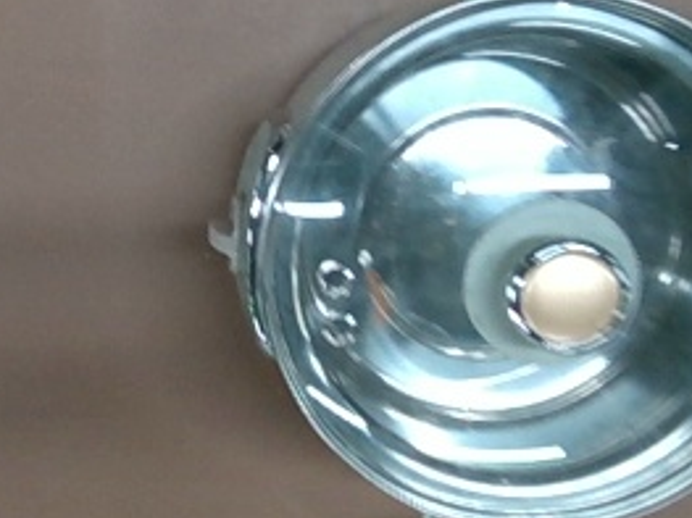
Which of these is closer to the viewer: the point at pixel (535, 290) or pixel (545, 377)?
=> the point at pixel (535, 290)
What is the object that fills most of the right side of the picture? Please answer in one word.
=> Glassware
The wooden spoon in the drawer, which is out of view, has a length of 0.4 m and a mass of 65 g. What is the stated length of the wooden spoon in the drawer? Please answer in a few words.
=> 0.4 m
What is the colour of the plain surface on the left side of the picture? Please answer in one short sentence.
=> The surface is greyish brown.
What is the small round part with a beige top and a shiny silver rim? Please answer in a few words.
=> A round knob
